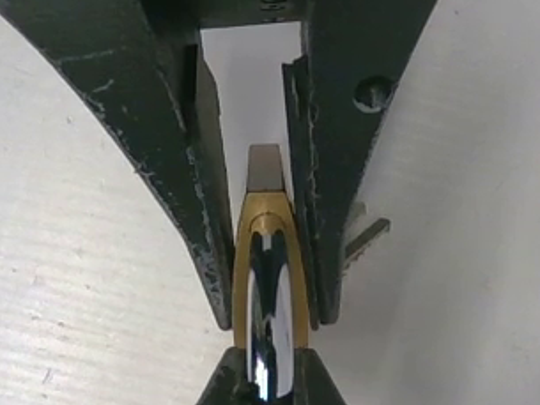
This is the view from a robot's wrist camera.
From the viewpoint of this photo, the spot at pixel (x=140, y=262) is 22.1cm away.
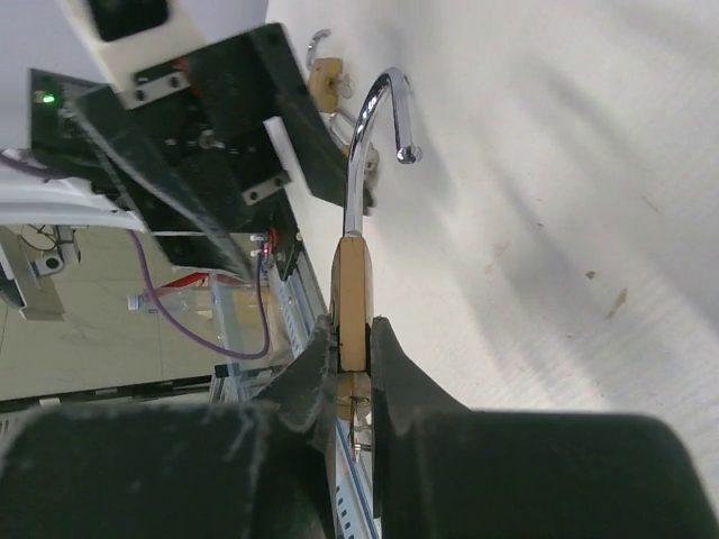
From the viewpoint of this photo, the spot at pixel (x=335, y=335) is 12.4cm away.
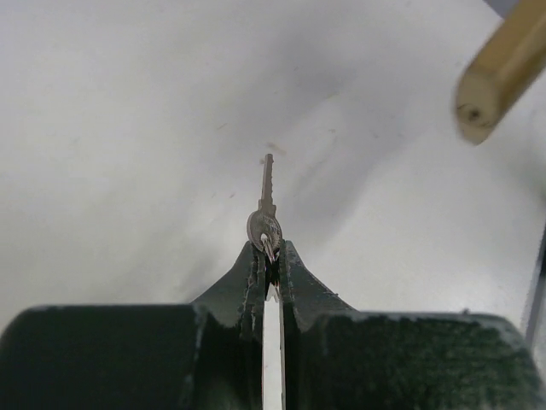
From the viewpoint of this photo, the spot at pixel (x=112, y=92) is 20.9cm away.
